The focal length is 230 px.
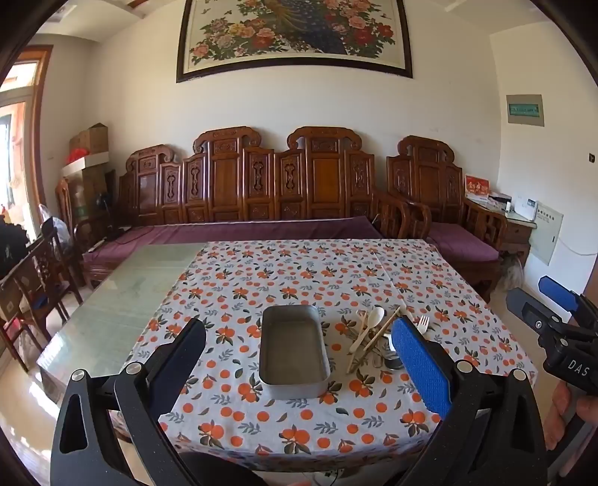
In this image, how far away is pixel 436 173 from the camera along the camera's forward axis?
4.852 feet

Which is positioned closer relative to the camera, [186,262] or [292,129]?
[186,262]

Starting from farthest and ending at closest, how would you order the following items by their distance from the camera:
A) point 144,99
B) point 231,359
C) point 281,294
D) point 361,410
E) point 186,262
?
point 144,99 → point 186,262 → point 281,294 → point 231,359 → point 361,410

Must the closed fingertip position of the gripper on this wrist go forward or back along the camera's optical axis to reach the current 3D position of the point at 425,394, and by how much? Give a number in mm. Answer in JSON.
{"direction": "back", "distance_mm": 59}

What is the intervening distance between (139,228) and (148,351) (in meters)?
1.516

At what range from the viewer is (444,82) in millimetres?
1199

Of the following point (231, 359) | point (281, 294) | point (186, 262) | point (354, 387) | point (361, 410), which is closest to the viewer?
point (361, 410)

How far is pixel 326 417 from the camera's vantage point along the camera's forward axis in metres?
0.317

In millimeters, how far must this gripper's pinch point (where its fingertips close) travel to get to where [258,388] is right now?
332

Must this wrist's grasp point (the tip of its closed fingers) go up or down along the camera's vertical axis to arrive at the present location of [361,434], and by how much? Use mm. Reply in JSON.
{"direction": "down", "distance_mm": 260}

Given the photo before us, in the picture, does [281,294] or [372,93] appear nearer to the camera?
[281,294]

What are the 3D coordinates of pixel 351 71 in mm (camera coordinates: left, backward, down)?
(-384, -1250, -1330)

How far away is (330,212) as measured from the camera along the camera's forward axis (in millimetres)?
1575

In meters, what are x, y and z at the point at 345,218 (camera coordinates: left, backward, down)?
(-0.327, -1.559, -0.251)

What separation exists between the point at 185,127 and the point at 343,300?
5.556 feet

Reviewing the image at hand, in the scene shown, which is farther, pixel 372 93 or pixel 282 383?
pixel 372 93

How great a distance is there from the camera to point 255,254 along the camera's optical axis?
0.859 m

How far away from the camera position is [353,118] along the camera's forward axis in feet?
4.645

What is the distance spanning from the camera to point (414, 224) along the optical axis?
116.3 centimetres

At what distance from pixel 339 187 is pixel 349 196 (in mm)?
96

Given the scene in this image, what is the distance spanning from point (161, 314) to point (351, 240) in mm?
770

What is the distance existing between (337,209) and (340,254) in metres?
0.783

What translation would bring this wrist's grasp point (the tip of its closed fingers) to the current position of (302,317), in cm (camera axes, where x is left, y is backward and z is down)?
(-0.8, -39.9, 11.4)

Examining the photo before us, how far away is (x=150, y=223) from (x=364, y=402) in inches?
75.33

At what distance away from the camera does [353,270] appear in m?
0.752

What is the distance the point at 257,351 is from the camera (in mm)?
454

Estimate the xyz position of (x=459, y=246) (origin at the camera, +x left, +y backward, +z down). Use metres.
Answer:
(-0.945, -1.112, -0.048)
